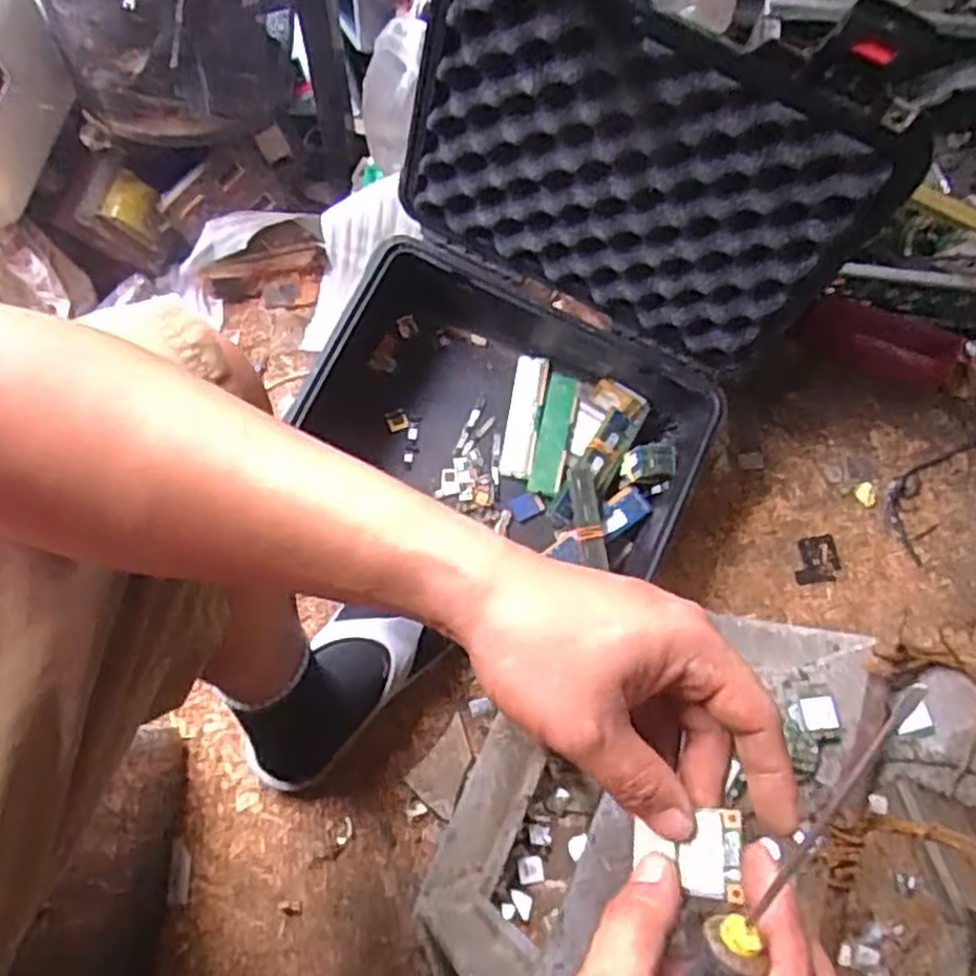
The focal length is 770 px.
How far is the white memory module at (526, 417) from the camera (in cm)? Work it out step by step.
Opposite edges: (535, 357), (513, 478)
Physical size ≈ 12.8 cm
Size in the image = √((535 - 513)² + (478 - 357)²) = 123 px
Depth = focal length · physical size / size in the image = 770 · 12.8 / 123 = 80.1 cm
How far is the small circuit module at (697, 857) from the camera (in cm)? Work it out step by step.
Opposite edges: (632, 856), (741, 856)
Physical size ≈ 3.9 cm
Size in the image = 741 - 632 = 109 px
Depth = focal length · physical size / size in the image = 770 · 3.9 / 109 = 27.6 cm
